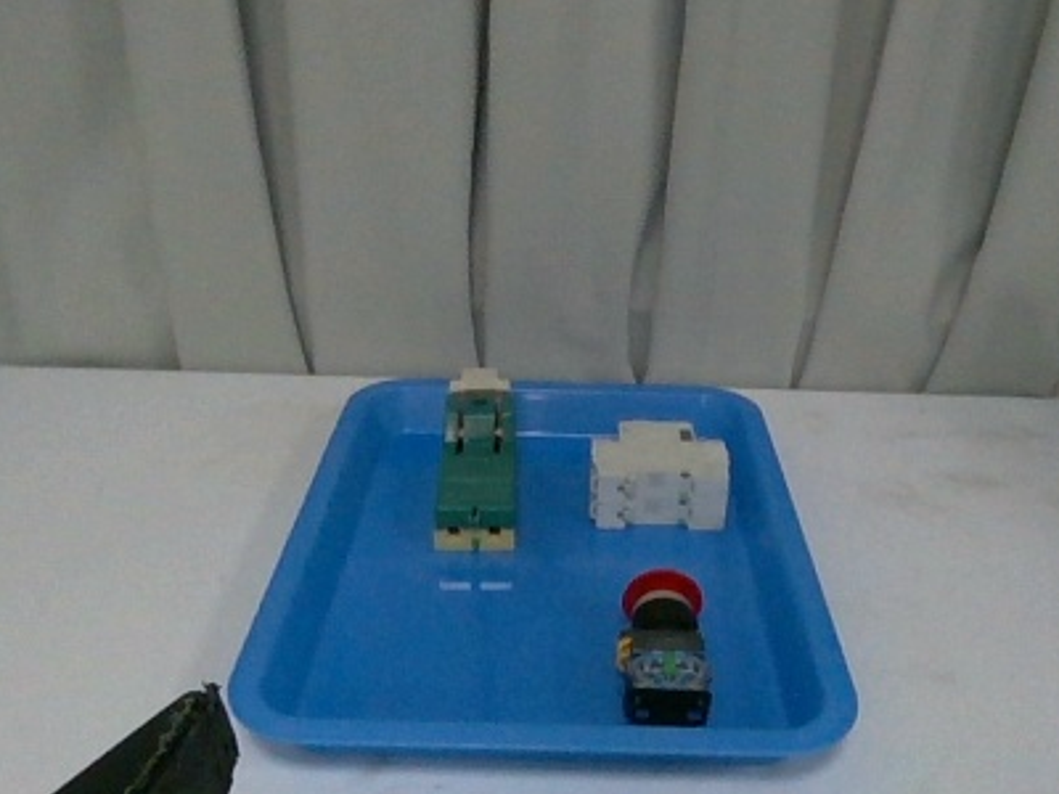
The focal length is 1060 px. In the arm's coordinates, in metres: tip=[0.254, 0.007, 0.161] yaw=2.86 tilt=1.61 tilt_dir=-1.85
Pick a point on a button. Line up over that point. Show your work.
Button: at (660, 647)
Spot straight below the gripper: below the picture
Gap right in the picture ≈ 0.045 m
Gap up in the picture ≈ 0.297 m
Picture right, in the arm's axes = (cos(yaw), sin(yaw)) = (cos(2.86), sin(2.86)) = (-0.961, 0.278)
Picture up, in the arm's axes = (-sin(yaw), cos(yaw)) = (-0.278, -0.961)
Move = gap right × picture right + gap up × picture up = 0.045 × (-0.961, 0.278) + 0.297 × (-0.278, -0.961) = (-0.126, -0.273) m
Goal = tip + move = (0.254, 0.007) + (-0.126, -0.273) = (0.128, -0.266) m
Length of the move = √((-0.126)² + (-0.273)²) = 0.301 m
Lined up already (within 0.02 m)? 0.301 ≥ 0.02, so no
